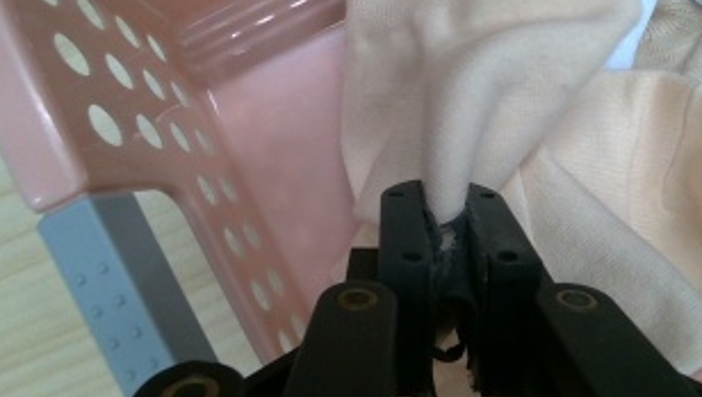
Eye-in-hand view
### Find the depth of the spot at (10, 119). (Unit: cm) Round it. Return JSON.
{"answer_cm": 9}

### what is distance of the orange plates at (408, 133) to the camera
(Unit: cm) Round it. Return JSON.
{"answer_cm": null}

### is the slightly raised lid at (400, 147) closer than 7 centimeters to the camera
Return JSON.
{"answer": null}

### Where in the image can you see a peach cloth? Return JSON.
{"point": [479, 71]}

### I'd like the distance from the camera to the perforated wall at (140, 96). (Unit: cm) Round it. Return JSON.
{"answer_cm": 12}

